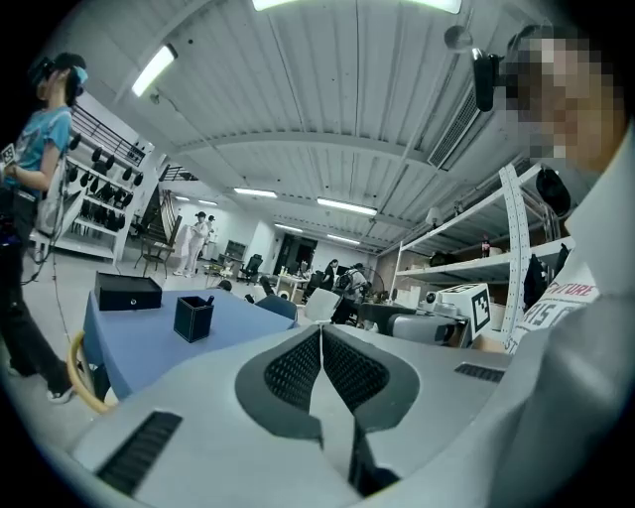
- Please report the distance between the lens and the surface at (267, 202). Give it in meters. Tell me briefly.
- It's roughly 4.49 meters from the lens.
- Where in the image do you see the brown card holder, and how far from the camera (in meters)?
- I can't tell, because I don't see any brown card holder.
- Which of the two, the surface at (185, 217) or the surface at (392, 286), is further from the camera? Tell me briefly.
- The surface at (185, 217) is farther.
- Of the two, the surface at (243, 178) and the pen holder, which one is farther back? Tell me briefly.
- The surface at (243, 178) is deeper.
